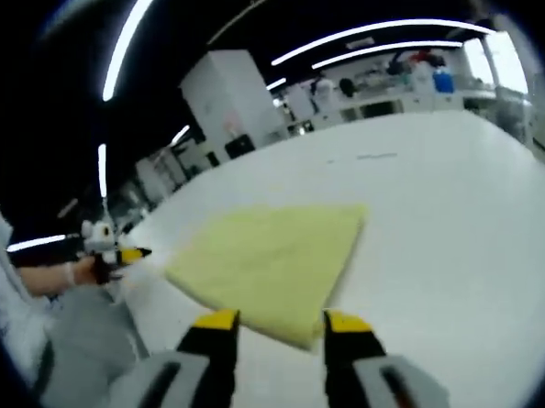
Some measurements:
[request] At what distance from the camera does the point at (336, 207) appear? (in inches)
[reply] Roughly 12.1 in from the viewpoint.
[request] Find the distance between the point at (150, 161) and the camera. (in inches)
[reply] Somewhere near 192.9 in.
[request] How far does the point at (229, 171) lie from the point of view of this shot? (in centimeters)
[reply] That's 107.8 cm.
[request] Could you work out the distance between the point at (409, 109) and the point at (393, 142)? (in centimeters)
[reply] About 186.2 cm, straight-line.
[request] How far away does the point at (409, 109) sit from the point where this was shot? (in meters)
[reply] The point at (409, 109) sits about 1.572 m away.
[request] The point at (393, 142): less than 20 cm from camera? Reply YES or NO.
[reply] NO.
